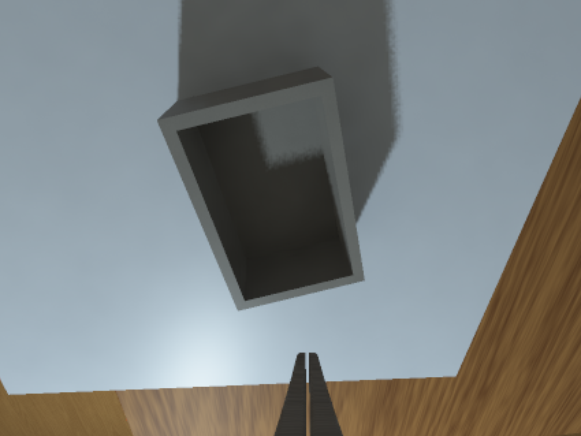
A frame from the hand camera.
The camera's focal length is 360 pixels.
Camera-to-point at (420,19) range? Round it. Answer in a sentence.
The image puts the point at (420,19) at a depth of 8 inches.
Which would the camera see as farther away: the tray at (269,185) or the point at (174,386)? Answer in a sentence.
As for the tray at (269,185) and the point at (174,386), the farther away is the point at (174,386).
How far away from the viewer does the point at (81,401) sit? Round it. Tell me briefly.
The depth at the point at (81,401) is 55 inches.
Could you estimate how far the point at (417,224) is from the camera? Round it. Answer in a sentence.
From the lens, the point at (417,224) is about 11 inches away.
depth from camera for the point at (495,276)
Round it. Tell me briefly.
The depth at the point at (495,276) is 12 inches.
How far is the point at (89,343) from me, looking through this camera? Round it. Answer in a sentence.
The z-distance from the camera to the point at (89,343) is 12 inches.
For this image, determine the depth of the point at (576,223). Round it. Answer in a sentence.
Looking through the camera, the point at (576,223) is about 11 inches away.
